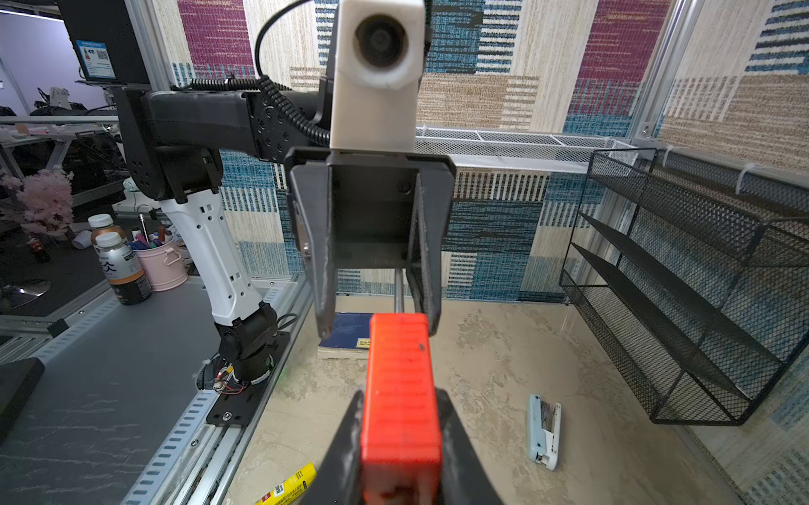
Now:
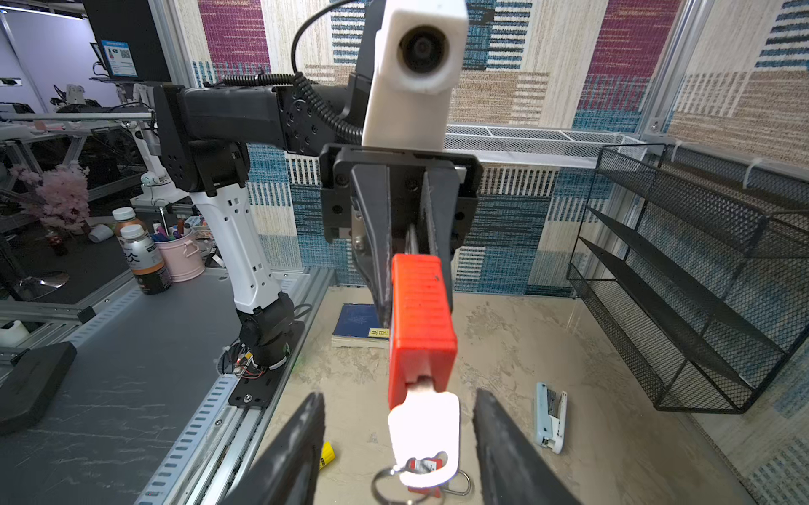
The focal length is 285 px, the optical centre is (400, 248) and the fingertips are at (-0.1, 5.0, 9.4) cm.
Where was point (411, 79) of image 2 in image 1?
[371, 73]
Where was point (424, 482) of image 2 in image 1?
out of view
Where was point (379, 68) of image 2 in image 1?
[338, 62]
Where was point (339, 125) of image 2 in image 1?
[312, 131]
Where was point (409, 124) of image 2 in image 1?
[375, 123]
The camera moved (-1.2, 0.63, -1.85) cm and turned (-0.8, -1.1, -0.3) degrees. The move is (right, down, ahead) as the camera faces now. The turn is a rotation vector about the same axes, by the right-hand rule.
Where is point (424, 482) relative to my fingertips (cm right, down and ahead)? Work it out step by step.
In image 1: out of view, so can't triangulate
Estimated depth ≈ 8.1 cm
Right of the camera ≈ 0.7 cm
Down from the camera ≈ 6.2 cm
Offset = (right, down, depth) − fingertips = (0.7, 6.2, 8.1) − (-0.1, 5.0, 9.4) = (0.8, 1.2, -1.3) cm
Is that point where the fingertips would close? yes
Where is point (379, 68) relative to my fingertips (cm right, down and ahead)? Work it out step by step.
In image 1: (338, 62)
Lens distortion: small
Without the rotation = (338, 62) rotated by (0.8, 1.1, 0.3) degrees = (344, 57)
Disparity in x = 344 − 379 = -35 px
Pixels from centre = 344 − 400 = -56 px
Depth = (focal length × move right − pixels from centre × move ahead) ÷ disparity = (285 × (-1.2) − (-56) × (-1.85)) ÷ (-35) = (-342 − 103.6) ÷ (-35) = -445.6 ÷ (-35) = 12.7 cm
Right of the camera ≈ -0.9 cm
Down from the camera ≈ -7.6 cm
Offset = (right, down, depth) − fingertips = (-0.9, -7.6, 12.7) − (-0.1, 5.0, 9.4) = (-0.8, -12.6, 3.3) cm
Is that point where the fingertips would close? no
